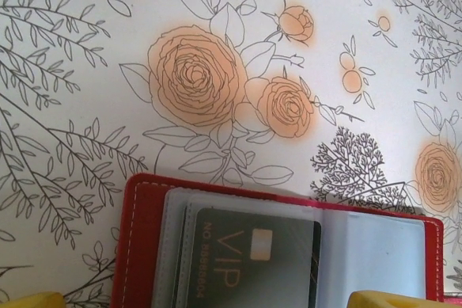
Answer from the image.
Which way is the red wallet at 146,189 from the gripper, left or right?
Left
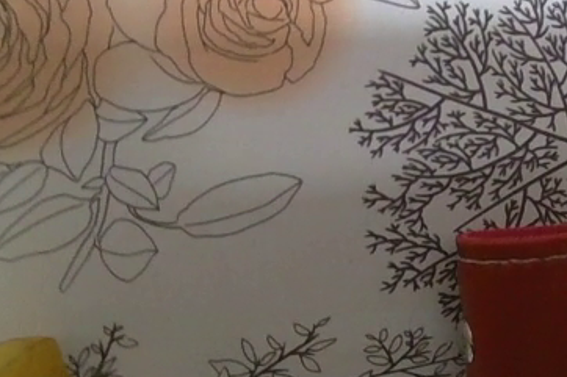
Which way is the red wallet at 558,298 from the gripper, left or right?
Right
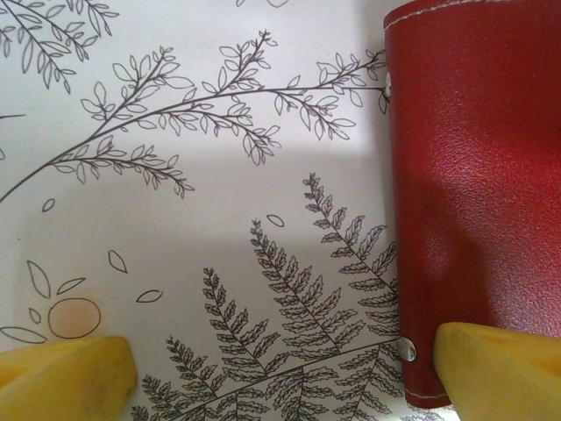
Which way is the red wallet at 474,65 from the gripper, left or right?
Right
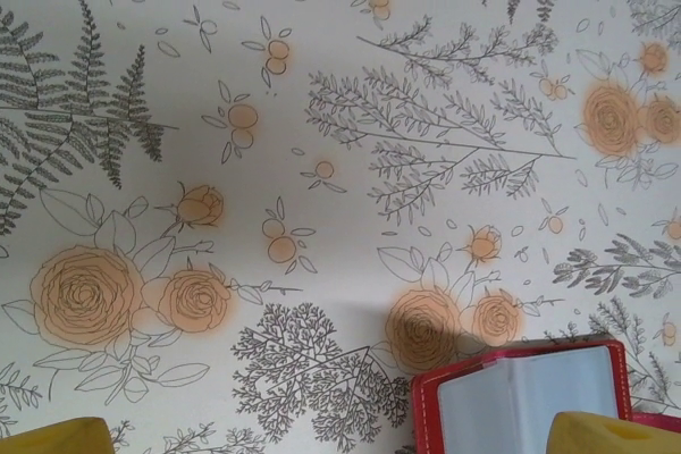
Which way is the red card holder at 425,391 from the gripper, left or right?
Right
